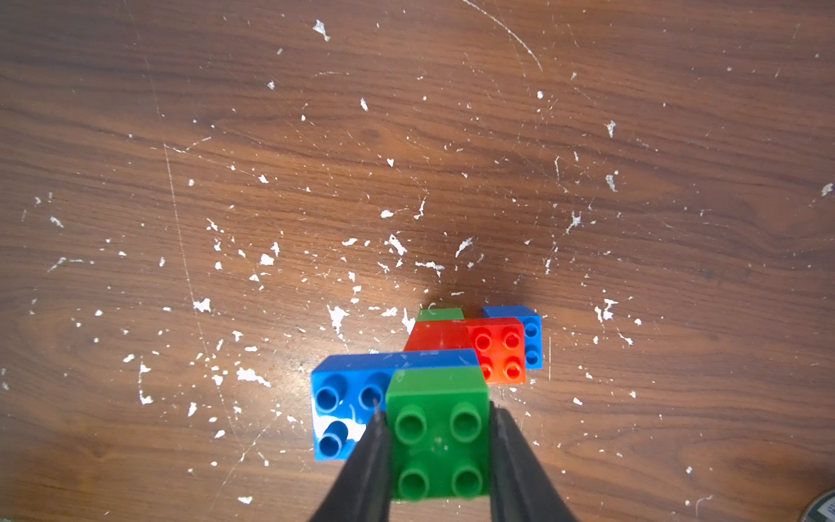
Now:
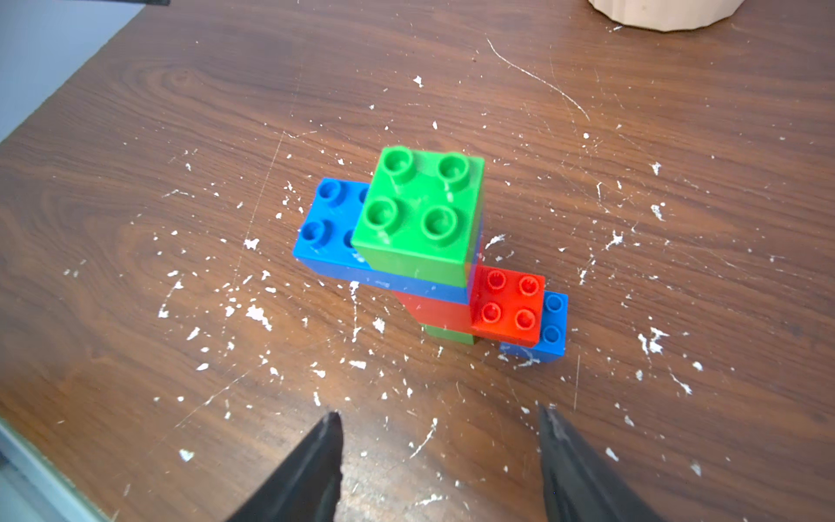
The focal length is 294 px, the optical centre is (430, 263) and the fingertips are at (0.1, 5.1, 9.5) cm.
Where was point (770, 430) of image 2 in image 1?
[682, 354]
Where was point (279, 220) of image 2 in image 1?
[222, 271]
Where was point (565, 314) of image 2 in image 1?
[540, 331]
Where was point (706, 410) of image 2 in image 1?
[641, 353]
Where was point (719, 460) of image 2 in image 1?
[648, 384]
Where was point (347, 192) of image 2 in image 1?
[347, 396]
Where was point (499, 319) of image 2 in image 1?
[492, 374]
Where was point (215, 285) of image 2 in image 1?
[186, 359]
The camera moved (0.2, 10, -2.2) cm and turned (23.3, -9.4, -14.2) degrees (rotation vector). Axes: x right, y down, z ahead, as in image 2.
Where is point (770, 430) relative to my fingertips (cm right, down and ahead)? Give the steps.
In image 1: (682, 354)
Lens distortion: small
With the camera's turn undone = (682, 354) rotated by (-23.3, 9.4, 14.2) degrees = (834, 675)
Shift in y = 675 - 430 = 245 px
Pixels from centre = 675 - 263 = 412 px
Depth = (focal length * move down - pixels from centre * move ahead) / shift = (294 * 10 - 412 * (-2.2)) / 245 = (2940 - (-906.4)) / 245 = 3846.4 / 245 = 15.7 cm
Right of the camera ≈ 18.3 cm
Down from the camera ≈ 8.4 cm
From the fingertips = (right, down, depth) - fingertips = (18.3, 8.4, 15.7) - (0.1, 5.1, 9.5) = (18.2, 3.3, 6.2) cm
Between the fingers? no
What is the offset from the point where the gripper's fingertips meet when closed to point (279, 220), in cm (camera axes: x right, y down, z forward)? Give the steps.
In image 1: (222, 271)
Lens distortion: small
With the camera's turn undone = (222, 271) rotated by (-23.3, 9.4, 14.2) degrees = (267, 345)
Shift in y = 345 - 220 = 125 px
Pixels from centre = 345 - 263 = 82 px
Depth = (focal length * move down - pixels from centre * move ahead) / shift = (294 * 10 - 82 * (-2.2)) / 125 = (2940 - (-180.4)) / 125 = 3120.4 / 125 = 25.0 cm
Right of the camera ≈ -12.9 cm
Down from the camera ≈ -3.4 cm
From the fingertips = (right, down, depth) - fingertips = (-12.9, -3.4, 25.0) - (0.1, 5.1, 9.5) = (-13.0, -8.5, 15.5) cm
Between the fingers? no
